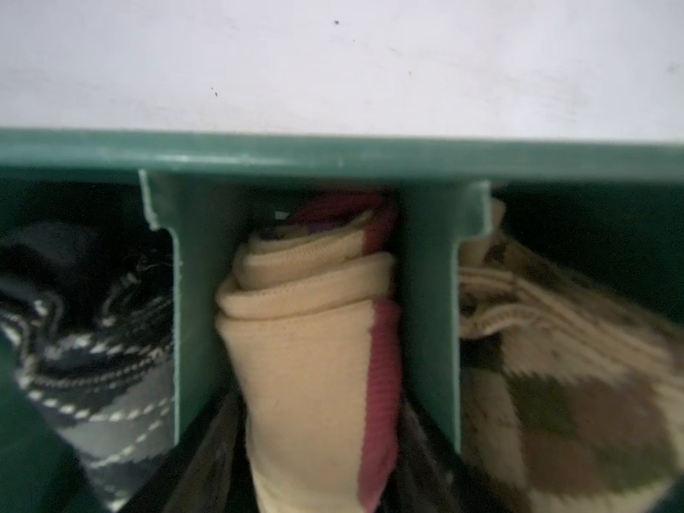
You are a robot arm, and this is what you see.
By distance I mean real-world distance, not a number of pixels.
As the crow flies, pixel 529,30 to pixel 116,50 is seven inches.
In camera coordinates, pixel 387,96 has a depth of five inches.
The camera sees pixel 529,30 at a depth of five inches.
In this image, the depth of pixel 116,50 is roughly four inches.
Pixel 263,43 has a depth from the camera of four inches.
